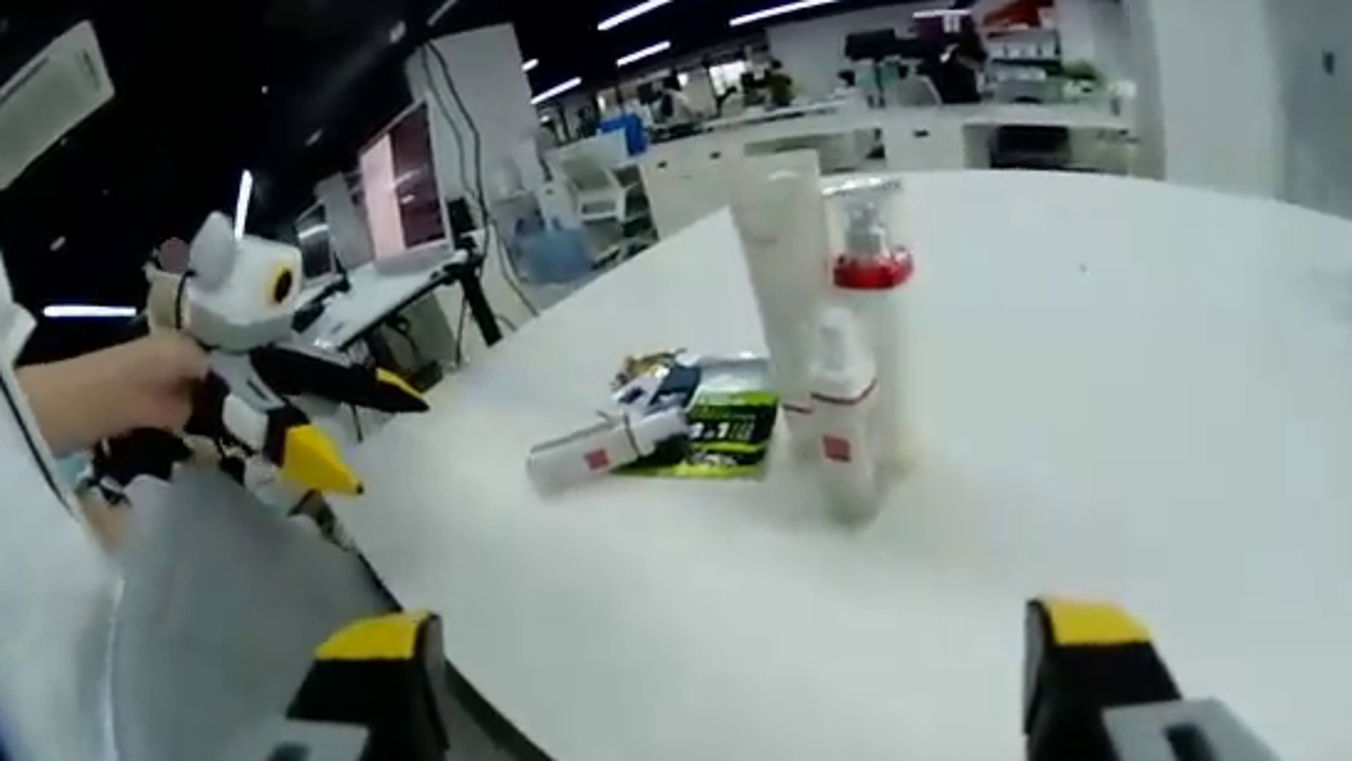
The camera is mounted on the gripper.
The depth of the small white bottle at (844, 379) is 0.231 meters.
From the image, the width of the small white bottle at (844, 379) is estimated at 0.028 meters.
